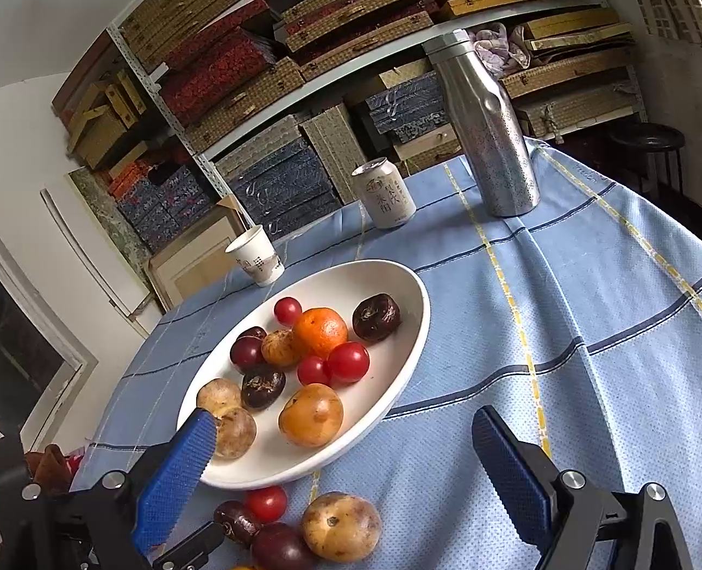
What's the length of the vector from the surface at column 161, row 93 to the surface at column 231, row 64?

34.3 centimeters

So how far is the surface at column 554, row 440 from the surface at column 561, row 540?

12.7 centimeters

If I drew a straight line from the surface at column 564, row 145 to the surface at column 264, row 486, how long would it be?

141.1 centimeters

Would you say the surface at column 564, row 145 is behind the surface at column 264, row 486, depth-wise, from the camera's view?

Yes

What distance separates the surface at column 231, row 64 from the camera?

96.5 centimeters

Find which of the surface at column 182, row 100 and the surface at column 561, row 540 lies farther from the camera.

The surface at column 182, row 100

